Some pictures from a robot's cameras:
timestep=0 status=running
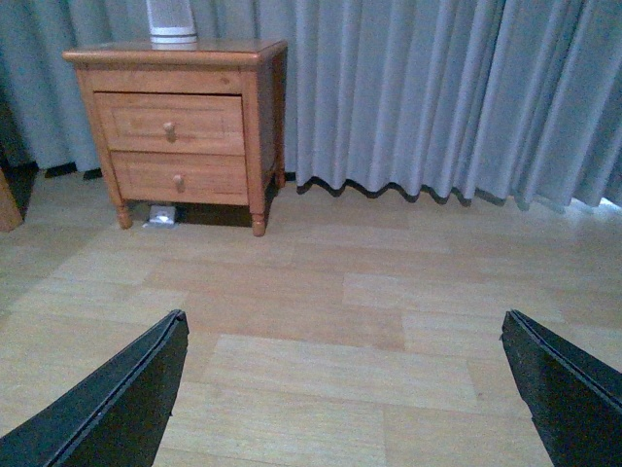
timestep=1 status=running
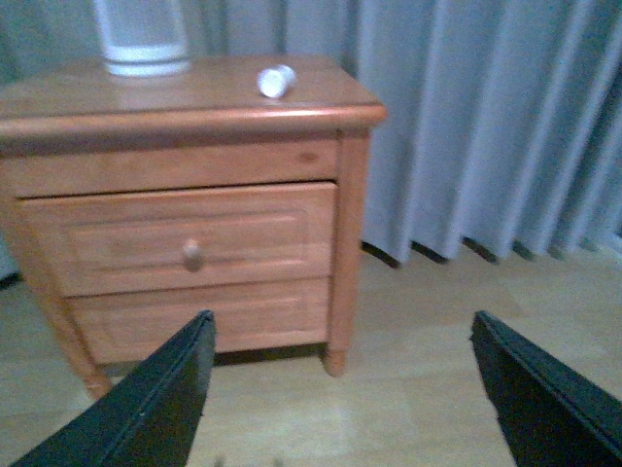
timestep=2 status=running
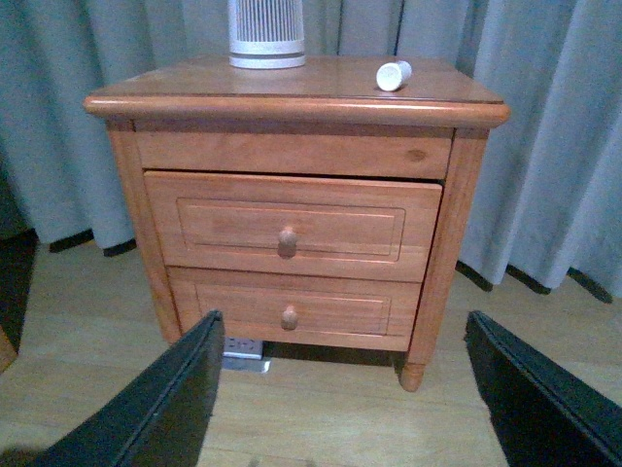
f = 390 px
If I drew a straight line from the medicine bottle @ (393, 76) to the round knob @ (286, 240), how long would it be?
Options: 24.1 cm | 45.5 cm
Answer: 24.1 cm
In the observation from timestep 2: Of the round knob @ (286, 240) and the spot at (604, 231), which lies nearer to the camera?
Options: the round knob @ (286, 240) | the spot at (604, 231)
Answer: the round knob @ (286, 240)
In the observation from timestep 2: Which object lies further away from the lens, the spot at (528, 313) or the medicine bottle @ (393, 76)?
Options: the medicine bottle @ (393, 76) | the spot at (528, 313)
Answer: the spot at (528, 313)
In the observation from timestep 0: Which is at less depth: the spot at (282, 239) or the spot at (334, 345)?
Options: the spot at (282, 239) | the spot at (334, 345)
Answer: the spot at (334, 345)
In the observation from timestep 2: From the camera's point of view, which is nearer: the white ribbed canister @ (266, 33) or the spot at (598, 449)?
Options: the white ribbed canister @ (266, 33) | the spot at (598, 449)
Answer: the spot at (598, 449)
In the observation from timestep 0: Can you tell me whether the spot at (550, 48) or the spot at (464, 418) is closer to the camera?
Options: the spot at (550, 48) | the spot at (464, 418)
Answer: the spot at (464, 418)
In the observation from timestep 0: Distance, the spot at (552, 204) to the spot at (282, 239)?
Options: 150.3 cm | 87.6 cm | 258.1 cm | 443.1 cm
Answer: 87.6 cm
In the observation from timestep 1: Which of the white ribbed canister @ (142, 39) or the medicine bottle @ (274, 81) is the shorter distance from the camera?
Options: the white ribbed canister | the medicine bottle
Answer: the medicine bottle
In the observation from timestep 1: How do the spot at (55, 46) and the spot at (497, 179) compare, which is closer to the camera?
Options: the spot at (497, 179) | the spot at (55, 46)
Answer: the spot at (55, 46)
